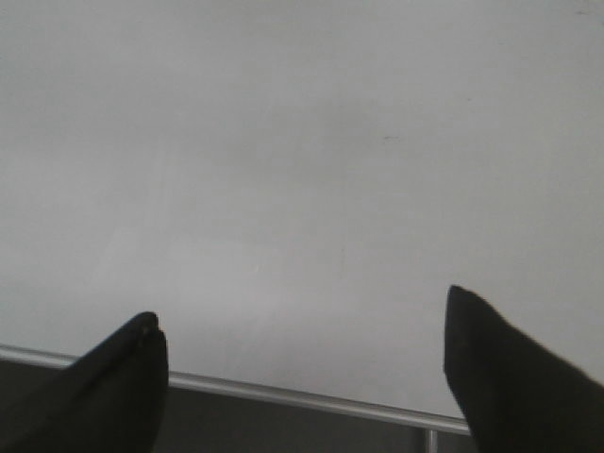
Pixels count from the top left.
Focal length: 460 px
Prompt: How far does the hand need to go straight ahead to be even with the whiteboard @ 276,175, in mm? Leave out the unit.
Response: 218

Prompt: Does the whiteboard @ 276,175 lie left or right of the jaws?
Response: left

